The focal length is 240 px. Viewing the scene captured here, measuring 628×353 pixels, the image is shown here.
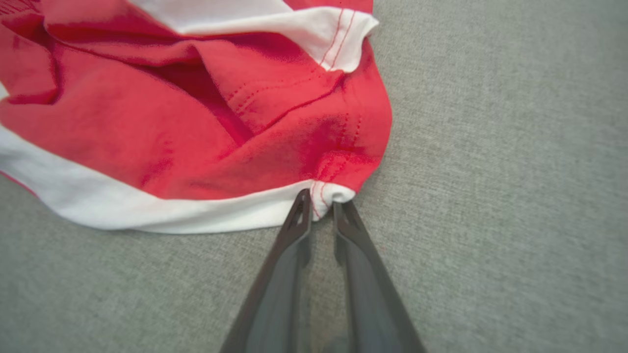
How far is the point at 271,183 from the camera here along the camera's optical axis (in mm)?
96

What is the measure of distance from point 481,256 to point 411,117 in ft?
0.212

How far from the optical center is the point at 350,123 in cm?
9.3

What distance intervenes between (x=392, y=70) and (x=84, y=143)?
0.477ft

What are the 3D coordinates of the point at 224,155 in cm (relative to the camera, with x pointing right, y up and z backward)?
(-3.6, 0.8, -9.8)

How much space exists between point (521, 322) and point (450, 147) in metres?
0.068

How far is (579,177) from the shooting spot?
3.81 inches

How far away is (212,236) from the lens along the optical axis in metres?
0.097

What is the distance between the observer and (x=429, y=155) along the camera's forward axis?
105 mm

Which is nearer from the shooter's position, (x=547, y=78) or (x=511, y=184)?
(x=511, y=184)

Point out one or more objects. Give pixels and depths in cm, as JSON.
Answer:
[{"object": "garment", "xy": [171, 138], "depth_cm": 10.2}]

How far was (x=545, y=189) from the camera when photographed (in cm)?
9.5

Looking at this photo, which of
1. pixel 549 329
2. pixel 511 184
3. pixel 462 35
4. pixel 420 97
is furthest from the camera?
pixel 462 35

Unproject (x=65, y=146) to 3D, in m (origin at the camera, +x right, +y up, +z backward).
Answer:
(-0.098, 0.012, -0.092)

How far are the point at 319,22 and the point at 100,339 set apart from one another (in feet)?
0.501

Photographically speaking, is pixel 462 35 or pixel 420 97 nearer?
pixel 420 97

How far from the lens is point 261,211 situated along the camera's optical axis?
96mm

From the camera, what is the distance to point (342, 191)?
90 millimetres
